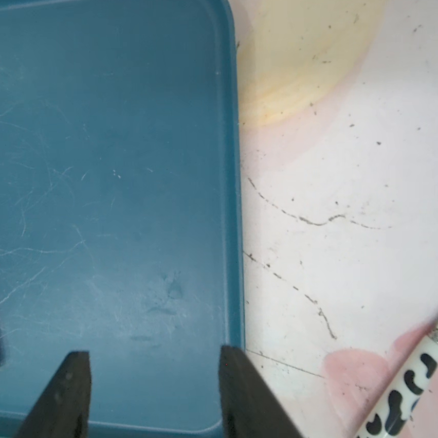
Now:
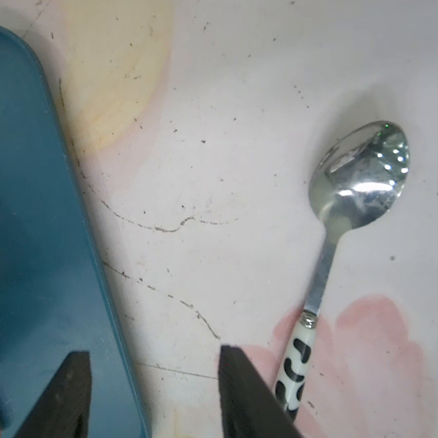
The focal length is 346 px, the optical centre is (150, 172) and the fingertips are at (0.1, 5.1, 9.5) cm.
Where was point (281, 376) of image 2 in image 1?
[397, 386]
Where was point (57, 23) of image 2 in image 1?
out of view
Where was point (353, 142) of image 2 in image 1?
out of view
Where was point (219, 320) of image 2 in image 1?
[341, 321]
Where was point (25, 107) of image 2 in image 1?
[194, 62]
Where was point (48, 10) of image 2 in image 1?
out of view
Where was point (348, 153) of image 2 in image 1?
out of view
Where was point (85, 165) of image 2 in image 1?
[241, 138]
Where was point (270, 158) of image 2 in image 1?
out of view
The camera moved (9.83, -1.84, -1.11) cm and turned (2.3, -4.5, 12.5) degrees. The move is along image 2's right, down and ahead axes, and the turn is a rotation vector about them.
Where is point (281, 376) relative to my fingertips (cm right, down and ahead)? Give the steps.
Match in image 1: (397, 386)
Lens distortion: small
Without the rotation = (397, 386) rotated by (-2.3, 4.5, -12.5) degrees = (494, 353)
Shift in x = 494 - 281 = 213 px
Pixels from centre = 494 - 150 = 344 px
Depth = (focal length * move right - pixels from centre * move ahead) / shift = (346 * 9.83 - 344 * (-1.11)) / 213 = (3401.18 - (-381.84)) / 213 = 3783.02 / 213 = 17.8 cm
Right of the camera ≈ 6.7 cm
Down from the camera ≈ 9.8 cm
From the fingertips = (right, down, depth) - fingertips = (6.7, 9.8, 17.8) - (0.1, 5.1, 9.5) = (6.6, 4.7, 8.3) cm
Would the fingertips close on that exact spot? no
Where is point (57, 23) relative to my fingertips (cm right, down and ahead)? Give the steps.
Match in image 1: out of view, so can't triangulate
Estimated depth ≈ 19.1 cm
Right of the camera ≈ -5.1 cm
Down from the camera ≈ -7.7 cm
From the fingertips = (right, down, depth) - fingertips = (-5.1, -7.7, 19.1) - (0.1, 5.1, 9.5) = (-5.2, -12.8, 9.6) cm
Would the fingertips close on that exact spot? no
